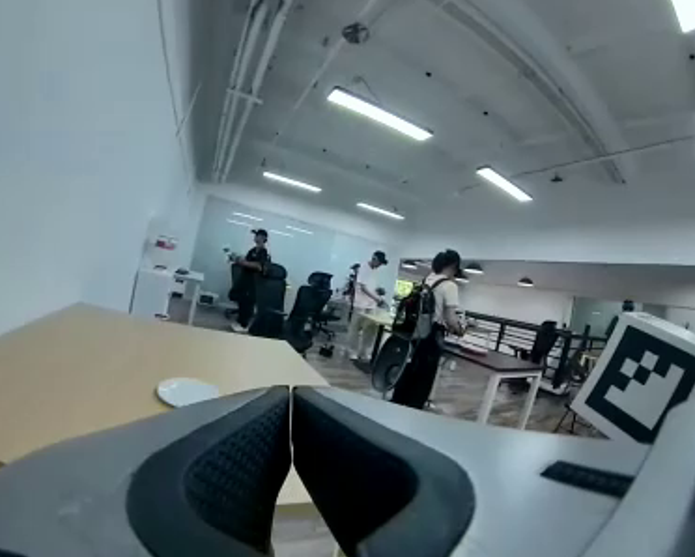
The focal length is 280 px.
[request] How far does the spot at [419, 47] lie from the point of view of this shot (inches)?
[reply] 90.7 in
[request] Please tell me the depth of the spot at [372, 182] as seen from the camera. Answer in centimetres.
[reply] 538.5 cm
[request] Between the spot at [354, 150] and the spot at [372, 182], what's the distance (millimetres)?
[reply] 831 mm
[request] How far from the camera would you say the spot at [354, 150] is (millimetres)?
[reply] 4744 mm
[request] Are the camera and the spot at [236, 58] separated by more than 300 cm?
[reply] nope
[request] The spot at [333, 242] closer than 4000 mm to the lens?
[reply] nope
